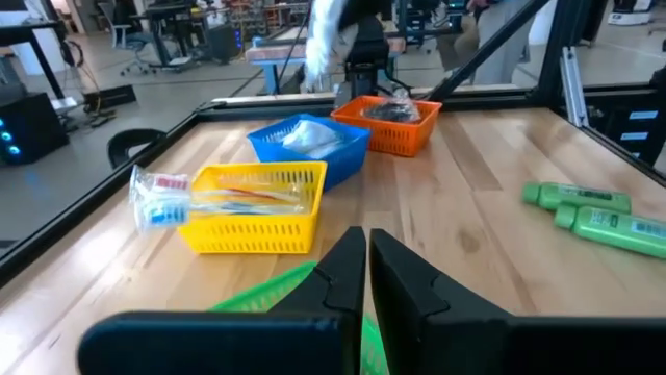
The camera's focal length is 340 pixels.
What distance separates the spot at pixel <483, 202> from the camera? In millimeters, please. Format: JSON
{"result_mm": 407}

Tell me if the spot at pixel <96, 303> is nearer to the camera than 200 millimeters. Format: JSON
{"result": false}

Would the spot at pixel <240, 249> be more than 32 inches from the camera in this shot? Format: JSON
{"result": false}

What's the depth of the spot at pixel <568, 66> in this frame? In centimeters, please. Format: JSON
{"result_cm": 61.0}

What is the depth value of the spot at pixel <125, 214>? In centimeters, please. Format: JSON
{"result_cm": 44.5}

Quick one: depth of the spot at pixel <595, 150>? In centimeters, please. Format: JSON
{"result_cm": 50.3}

